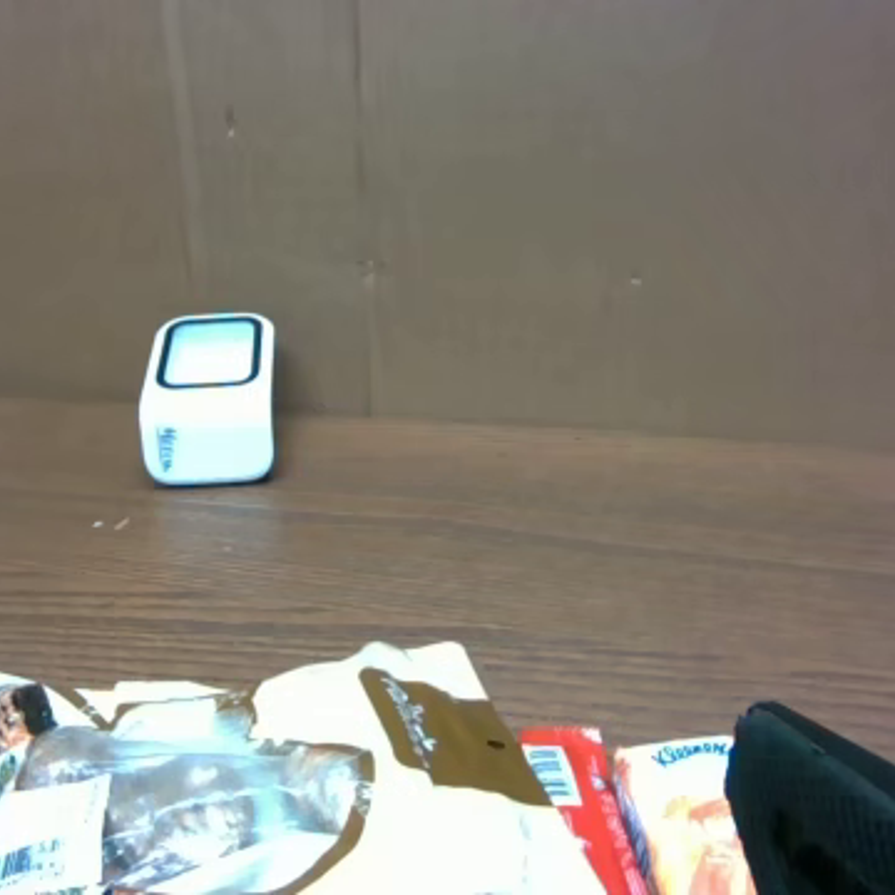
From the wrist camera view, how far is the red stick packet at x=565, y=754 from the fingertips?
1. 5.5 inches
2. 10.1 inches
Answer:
2
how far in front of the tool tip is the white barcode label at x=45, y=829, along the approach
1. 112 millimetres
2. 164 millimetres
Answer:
1
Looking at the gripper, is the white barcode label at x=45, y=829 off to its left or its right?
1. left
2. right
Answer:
1
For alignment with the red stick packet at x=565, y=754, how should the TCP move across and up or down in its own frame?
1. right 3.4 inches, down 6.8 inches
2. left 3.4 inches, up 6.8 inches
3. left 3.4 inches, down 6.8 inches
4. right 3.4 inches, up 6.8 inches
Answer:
1
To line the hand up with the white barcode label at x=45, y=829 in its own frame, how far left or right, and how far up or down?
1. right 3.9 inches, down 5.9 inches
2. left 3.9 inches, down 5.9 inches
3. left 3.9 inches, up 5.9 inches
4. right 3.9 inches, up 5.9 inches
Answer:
2
